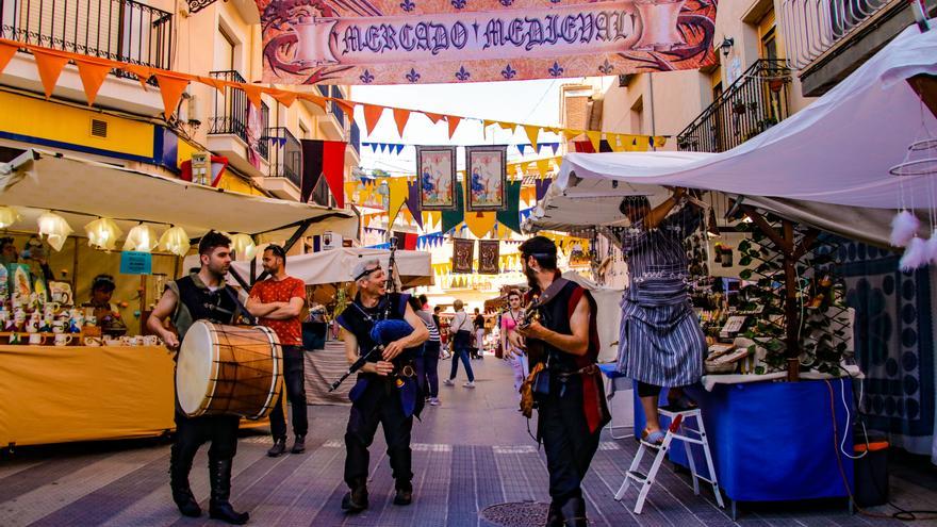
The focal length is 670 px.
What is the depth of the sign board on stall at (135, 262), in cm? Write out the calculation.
Opposite edges: (119, 263), (152, 263)
Physical size ≈ 38.4 cm
Size in pixels = 152 − 119 = 33 px
Distance = focal length × physical size / size in pixels = 670 × 38.4 / 33 = 779.6 cm
